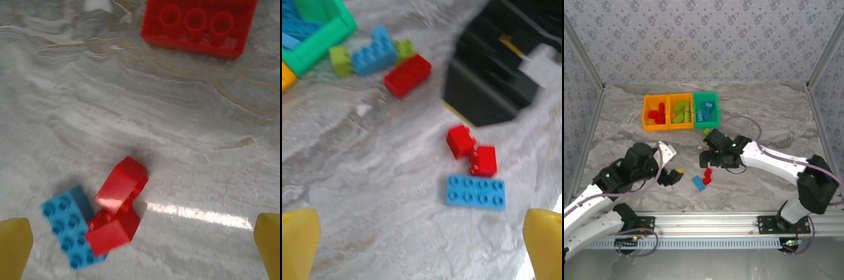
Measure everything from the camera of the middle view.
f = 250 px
The separation between the fingertips and the larger red brick at x=407, y=75 measures 0.267 metres.
Right now, the green bin at x=296, y=18 is 0.414 metres from the gripper tips.
